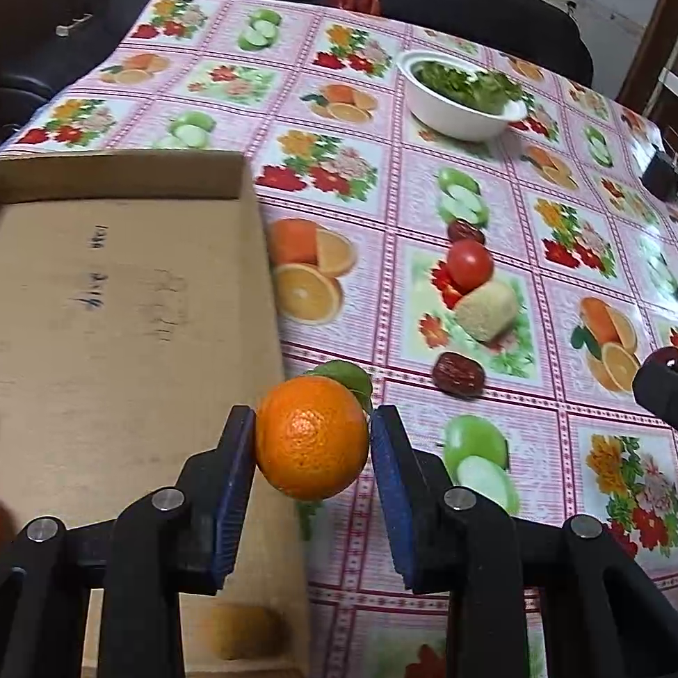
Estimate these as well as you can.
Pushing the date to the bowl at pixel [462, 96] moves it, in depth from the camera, farther
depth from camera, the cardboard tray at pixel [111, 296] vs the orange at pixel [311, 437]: farther
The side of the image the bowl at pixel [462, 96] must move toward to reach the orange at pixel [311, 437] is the left.
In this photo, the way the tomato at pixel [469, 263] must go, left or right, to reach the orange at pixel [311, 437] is left.
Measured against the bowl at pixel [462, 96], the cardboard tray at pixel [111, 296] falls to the left in the image.
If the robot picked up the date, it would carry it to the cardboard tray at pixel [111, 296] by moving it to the left in the frame.
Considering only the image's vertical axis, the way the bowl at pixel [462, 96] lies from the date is up.
